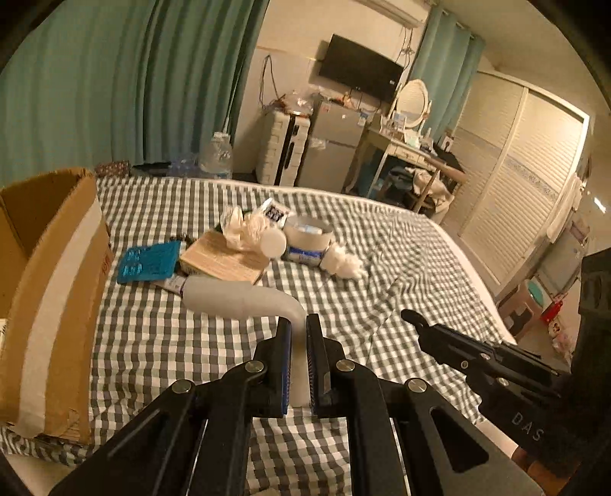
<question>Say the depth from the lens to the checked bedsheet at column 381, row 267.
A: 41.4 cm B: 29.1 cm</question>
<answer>A</answer>
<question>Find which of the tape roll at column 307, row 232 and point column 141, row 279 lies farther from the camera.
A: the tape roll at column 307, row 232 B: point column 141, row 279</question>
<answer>A</answer>
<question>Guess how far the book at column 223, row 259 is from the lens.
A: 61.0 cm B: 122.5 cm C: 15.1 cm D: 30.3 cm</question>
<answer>D</answer>
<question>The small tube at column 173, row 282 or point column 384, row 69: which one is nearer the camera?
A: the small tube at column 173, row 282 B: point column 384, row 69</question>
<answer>A</answer>
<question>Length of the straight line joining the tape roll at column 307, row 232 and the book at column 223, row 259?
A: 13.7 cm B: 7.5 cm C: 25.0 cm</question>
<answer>A</answer>
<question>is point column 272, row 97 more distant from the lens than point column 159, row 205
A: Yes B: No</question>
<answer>A</answer>
